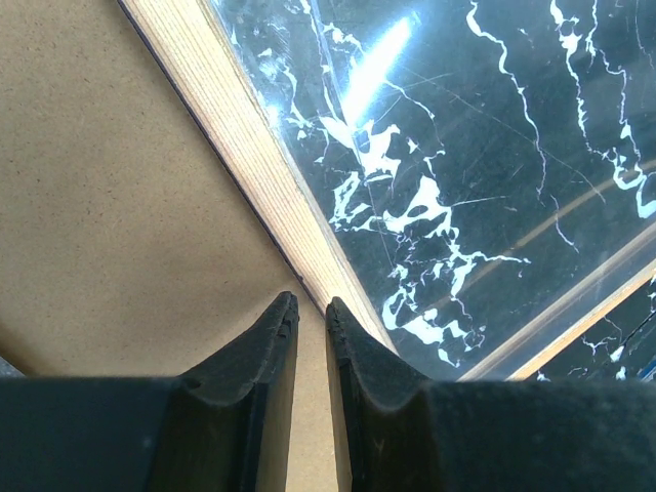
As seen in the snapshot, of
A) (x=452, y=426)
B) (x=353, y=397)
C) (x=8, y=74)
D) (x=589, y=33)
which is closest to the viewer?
(x=452, y=426)

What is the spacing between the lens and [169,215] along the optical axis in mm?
137

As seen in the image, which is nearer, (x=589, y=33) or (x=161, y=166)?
(x=161, y=166)

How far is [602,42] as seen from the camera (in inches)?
7.58

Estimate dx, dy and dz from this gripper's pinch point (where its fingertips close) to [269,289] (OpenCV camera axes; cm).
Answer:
(-1.6, -0.3, 1.7)

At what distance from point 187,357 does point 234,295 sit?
2.9 centimetres

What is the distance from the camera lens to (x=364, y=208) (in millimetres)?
174

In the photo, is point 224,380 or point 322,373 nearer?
point 224,380

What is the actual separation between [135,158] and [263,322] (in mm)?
61

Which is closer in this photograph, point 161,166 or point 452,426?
point 452,426

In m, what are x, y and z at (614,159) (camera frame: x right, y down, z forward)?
(0.148, -0.045, 0.231)

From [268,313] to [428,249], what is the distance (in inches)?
3.96

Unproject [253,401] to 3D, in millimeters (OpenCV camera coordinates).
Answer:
(-11, 22, 62)

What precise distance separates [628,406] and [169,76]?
121mm

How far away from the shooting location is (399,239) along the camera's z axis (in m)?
0.189

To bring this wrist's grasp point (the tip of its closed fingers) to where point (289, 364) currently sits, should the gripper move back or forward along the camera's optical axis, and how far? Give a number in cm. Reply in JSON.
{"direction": "back", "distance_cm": 3.0}

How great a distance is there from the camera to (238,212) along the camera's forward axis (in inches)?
5.80

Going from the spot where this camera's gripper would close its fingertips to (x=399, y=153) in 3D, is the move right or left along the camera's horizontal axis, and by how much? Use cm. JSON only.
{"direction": "right", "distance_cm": 3.3}

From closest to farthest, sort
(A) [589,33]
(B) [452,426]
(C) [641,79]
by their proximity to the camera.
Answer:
1. (B) [452,426]
2. (A) [589,33]
3. (C) [641,79]

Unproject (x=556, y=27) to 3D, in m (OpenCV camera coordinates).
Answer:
(0.091, -0.087, 0.178)

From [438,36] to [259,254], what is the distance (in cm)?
9.9

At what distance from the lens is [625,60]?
0.668ft

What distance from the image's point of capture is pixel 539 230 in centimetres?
22.9

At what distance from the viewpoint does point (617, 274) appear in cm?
26.9

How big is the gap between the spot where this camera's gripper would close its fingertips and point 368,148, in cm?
6.1

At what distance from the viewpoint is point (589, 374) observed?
1.087 ft

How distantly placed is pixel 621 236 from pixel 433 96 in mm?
175
